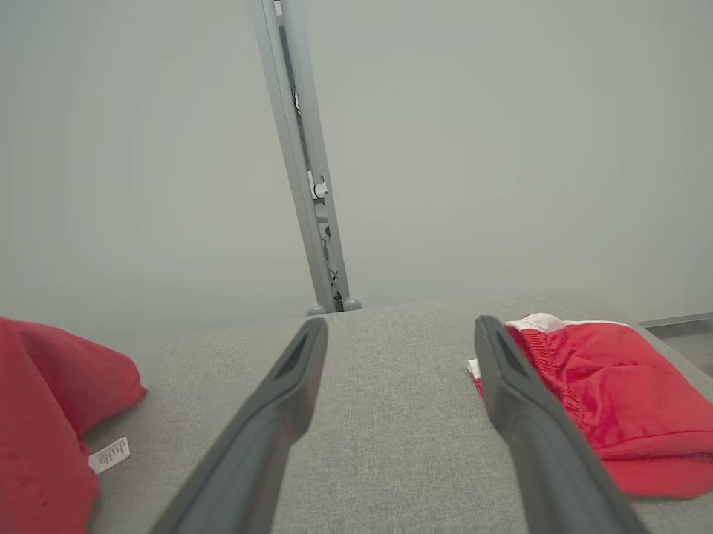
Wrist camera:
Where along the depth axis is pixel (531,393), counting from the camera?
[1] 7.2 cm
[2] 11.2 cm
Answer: 1
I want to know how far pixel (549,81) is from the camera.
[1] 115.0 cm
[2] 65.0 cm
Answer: 2
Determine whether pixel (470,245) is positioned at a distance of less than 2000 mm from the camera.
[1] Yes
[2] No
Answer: 1
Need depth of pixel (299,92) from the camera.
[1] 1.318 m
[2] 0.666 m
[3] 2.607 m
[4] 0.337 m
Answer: 2
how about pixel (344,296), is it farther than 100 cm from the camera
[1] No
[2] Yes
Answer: 1
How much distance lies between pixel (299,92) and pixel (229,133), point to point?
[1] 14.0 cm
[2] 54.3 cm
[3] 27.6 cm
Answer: 1
